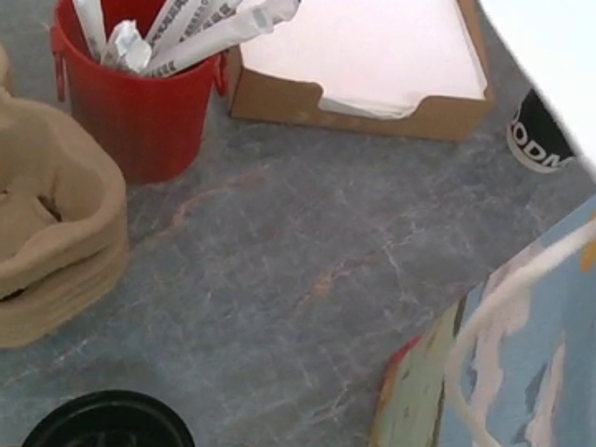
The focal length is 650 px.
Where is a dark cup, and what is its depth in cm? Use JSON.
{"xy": [537, 141], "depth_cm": 54.9}
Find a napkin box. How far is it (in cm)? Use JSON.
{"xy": [364, 28], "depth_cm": 52.8}
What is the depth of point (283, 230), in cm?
48.0
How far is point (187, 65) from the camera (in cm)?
35.3
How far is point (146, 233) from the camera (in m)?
0.45
